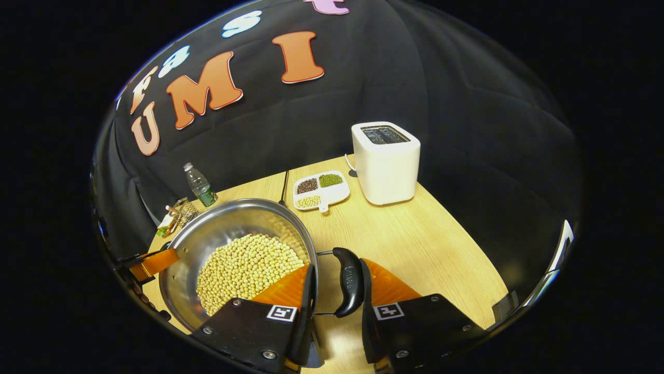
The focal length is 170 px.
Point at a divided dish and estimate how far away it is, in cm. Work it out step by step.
Pixel: (320, 189)
Opposite edges: (292, 200), (348, 186)
Span in the image = √((348 − 292)² + (200 − 186)²) = 58 px
Actual span ≈ 15.6 cm
Depth = focal length × actual span / span in the image = 170 × 15.6 / 58 = 45.7 cm
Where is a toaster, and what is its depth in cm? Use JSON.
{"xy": [386, 160], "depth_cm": 27.6}
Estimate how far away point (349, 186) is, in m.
0.456
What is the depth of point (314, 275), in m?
0.126
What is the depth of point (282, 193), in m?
0.482
